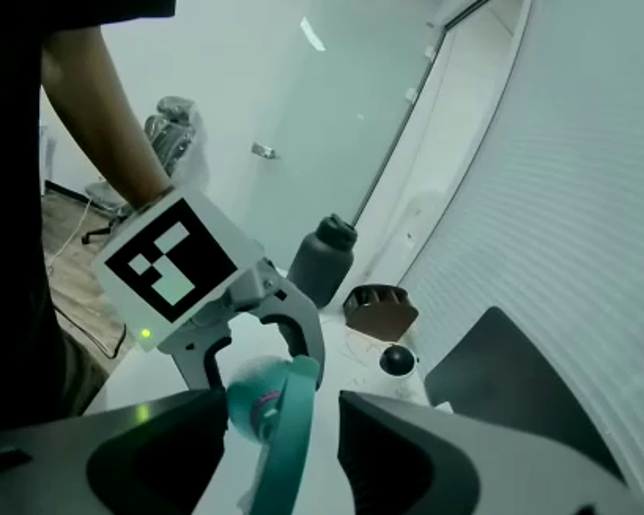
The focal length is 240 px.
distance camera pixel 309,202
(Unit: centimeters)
191.0 centimeters.
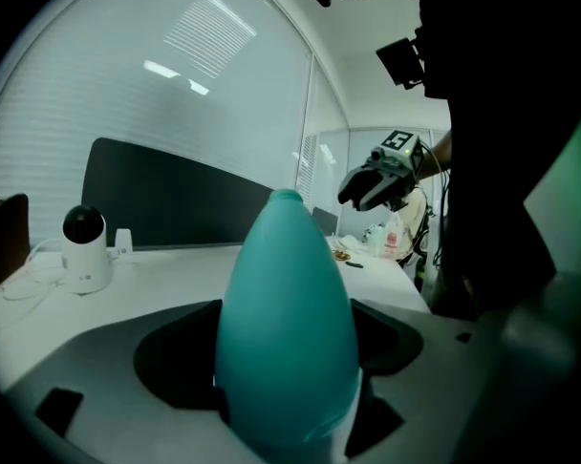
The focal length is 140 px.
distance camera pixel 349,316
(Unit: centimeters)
6.2 centimeters.
